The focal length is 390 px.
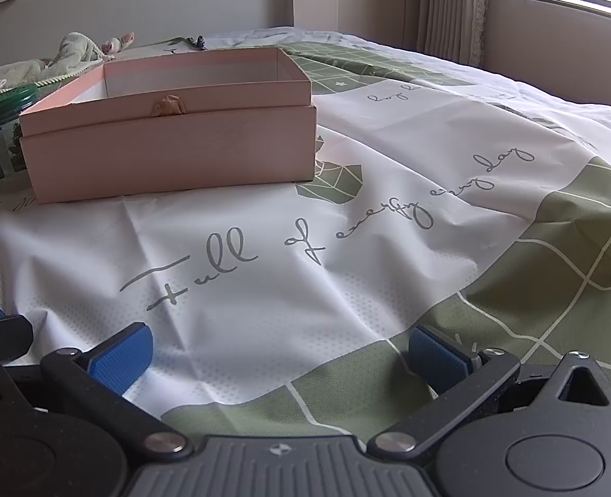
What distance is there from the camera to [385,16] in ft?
5.344

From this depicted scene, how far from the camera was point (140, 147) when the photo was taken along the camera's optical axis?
0.724 ft

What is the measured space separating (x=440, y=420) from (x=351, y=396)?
66 millimetres

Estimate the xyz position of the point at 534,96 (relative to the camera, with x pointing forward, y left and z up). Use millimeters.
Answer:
(521, -372, 238)

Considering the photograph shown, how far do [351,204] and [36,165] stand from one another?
0.206 metres

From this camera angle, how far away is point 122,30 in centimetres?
119.9

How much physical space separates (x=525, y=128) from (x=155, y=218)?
28.0 centimetres

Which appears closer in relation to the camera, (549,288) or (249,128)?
(549,288)

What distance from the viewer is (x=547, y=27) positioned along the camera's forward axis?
1.141 meters

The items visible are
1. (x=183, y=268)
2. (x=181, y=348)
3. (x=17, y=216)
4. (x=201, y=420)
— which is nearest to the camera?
(x=201, y=420)

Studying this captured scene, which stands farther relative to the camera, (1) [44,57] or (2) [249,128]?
(1) [44,57]

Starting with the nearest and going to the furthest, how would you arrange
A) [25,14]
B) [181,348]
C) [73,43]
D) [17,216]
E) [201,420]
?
[201,420], [181,348], [17,216], [73,43], [25,14]

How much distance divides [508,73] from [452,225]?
5.203ft

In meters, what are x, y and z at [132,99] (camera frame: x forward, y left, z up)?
(0.206, 0.102, 0.088)

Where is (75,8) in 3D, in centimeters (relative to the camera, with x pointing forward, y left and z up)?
(106.3, 83.5, 88.2)

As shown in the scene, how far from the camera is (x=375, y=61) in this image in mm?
647

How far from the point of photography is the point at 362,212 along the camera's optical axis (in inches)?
8.29

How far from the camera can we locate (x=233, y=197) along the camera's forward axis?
22.6 cm

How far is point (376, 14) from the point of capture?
1607 mm

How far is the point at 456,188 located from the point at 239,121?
14.2cm

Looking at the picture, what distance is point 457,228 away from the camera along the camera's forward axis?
19.6cm

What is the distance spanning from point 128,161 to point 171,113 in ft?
0.137

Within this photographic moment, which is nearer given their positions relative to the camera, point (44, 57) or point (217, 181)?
point (217, 181)
